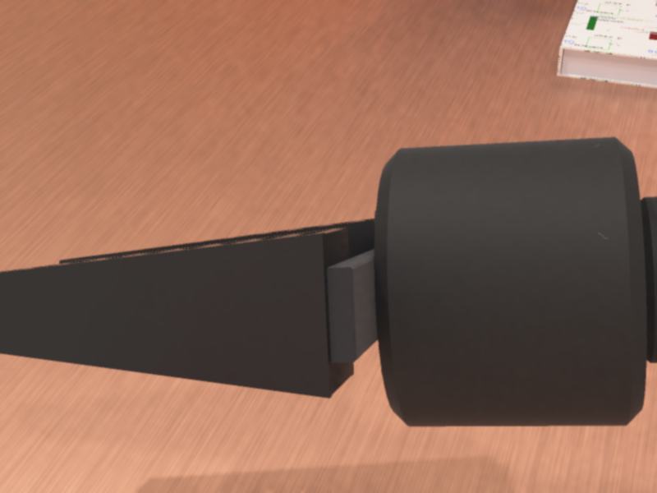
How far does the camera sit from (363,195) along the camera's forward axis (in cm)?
54.6

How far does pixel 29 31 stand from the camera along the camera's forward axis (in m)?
0.723

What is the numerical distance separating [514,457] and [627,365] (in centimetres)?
14.4

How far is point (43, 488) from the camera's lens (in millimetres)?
380

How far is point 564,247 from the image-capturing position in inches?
10.08

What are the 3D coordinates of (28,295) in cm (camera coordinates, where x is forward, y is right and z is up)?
(27.3, -7.4, -1.2)

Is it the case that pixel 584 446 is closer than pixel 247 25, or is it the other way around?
pixel 584 446

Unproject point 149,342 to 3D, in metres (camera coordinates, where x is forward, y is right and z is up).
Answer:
(0.258, -0.042, -0.022)

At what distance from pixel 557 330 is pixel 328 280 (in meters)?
0.057

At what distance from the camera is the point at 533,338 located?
10.17 inches

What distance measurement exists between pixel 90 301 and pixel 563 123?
40.2 centimetres

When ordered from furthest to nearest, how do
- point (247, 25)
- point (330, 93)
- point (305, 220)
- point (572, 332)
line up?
point (247, 25) → point (330, 93) → point (305, 220) → point (572, 332)

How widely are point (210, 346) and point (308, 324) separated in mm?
26

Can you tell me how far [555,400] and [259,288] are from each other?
0.258 ft

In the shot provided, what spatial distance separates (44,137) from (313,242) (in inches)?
15.49

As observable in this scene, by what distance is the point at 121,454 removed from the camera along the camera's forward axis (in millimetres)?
394

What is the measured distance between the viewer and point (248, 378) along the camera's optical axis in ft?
0.812

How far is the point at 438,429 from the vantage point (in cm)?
40.5

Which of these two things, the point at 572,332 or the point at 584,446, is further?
the point at 584,446

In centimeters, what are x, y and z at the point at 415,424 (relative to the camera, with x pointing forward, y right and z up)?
(28.7, 2.2, -4.6)

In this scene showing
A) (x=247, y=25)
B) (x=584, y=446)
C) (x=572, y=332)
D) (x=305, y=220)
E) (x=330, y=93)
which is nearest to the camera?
(x=572, y=332)

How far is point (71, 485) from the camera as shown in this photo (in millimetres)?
381
